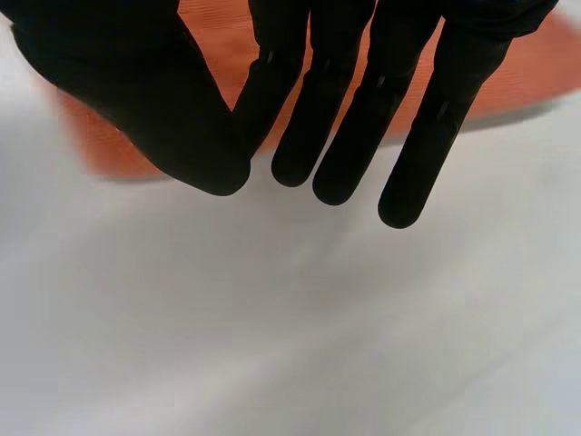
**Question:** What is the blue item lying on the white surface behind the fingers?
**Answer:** It's orange, not blue.

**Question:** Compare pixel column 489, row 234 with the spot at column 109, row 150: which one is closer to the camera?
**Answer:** the spot at column 109, row 150

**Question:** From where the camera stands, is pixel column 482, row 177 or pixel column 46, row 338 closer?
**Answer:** pixel column 46, row 338

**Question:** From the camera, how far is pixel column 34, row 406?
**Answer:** ~0.184 meters

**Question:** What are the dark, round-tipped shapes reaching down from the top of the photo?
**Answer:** Fingers of a black robotic hand or gripper.

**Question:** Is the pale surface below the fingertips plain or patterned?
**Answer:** Plain, with soft shading.

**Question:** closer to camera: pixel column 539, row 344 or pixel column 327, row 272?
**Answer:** pixel column 327, row 272

